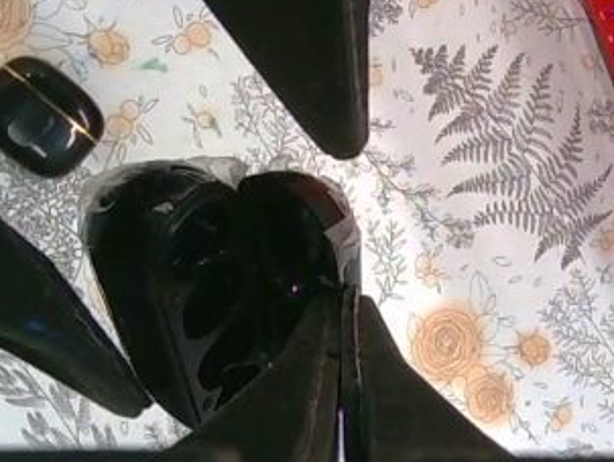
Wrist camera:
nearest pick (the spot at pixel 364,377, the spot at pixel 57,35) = spot at pixel 364,377
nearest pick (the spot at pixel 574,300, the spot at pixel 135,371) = spot at pixel 135,371
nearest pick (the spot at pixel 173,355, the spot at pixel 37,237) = spot at pixel 173,355
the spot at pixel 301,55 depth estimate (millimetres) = 188
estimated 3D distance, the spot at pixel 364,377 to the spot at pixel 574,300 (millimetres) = 398
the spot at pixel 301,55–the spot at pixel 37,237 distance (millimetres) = 236
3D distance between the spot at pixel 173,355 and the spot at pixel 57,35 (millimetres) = 278
